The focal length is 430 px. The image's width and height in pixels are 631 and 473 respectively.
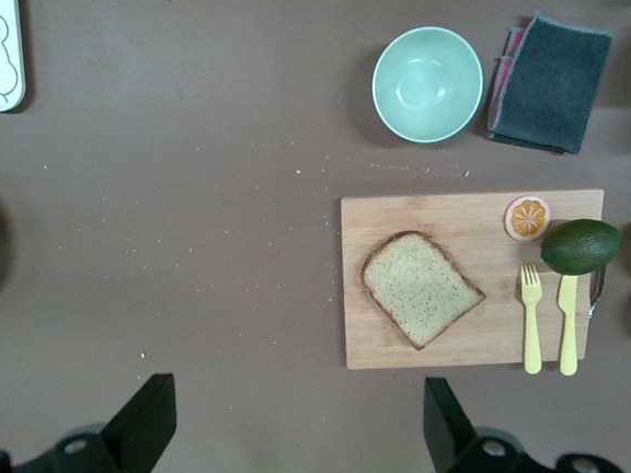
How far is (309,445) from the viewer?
63.3cm

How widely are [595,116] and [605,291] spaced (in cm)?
23.4

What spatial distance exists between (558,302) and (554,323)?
0.031 metres

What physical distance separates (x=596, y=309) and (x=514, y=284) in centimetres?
13.1

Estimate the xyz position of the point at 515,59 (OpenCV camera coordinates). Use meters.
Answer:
(0.231, -0.204, 0.476)

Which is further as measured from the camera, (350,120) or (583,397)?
(583,397)

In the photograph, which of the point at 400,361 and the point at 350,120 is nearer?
the point at 350,120

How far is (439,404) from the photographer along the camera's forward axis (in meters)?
0.126

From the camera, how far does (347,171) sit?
53.3cm

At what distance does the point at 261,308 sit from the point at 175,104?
0.931ft

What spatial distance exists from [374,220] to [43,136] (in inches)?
16.87

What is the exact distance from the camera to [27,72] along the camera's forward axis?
0.521 meters

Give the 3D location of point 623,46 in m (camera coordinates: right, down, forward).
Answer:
(0.365, -0.225, 0.482)

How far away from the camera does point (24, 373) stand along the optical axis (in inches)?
24.55

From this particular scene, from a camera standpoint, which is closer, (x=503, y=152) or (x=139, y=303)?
(x=503, y=152)

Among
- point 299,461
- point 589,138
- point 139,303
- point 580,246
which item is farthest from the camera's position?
point 299,461

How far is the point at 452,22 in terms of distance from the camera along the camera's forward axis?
485 mm

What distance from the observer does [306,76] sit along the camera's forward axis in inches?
19.96

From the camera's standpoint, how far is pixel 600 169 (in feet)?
1.695

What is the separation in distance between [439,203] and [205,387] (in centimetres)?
41.7

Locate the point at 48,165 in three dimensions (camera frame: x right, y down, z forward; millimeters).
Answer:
(-339, -90, 547)

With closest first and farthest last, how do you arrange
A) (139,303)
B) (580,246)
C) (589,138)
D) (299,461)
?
(580,246)
(589,138)
(139,303)
(299,461)

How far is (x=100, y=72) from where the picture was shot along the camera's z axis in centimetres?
51.7
